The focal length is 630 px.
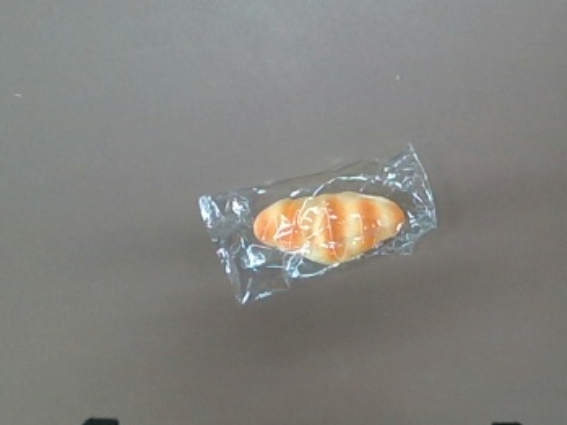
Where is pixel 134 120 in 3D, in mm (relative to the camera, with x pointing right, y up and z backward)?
(-129, 80, -563)

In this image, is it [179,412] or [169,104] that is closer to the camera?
[169,104]

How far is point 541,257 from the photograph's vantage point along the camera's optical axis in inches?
22.25

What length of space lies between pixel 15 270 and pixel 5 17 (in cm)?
22.1

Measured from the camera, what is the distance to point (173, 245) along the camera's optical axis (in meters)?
0.581

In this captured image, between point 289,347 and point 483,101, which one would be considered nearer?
point 483,101

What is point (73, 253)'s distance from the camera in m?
0.587

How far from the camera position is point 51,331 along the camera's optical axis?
0.602 meters

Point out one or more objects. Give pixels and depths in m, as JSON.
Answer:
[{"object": "roll", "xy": [325, 227], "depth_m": 0.544}]

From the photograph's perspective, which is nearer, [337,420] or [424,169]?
[424,169]

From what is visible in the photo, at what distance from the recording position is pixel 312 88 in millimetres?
550

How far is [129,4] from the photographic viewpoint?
546 mm

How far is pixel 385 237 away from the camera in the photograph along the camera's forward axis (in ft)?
1.804

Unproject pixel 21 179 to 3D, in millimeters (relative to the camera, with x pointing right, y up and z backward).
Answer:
(-228, 30, -578)

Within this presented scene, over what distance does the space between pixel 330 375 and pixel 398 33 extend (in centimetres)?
32.0

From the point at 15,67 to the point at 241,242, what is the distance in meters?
0.244

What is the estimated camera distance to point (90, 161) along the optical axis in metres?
0.572
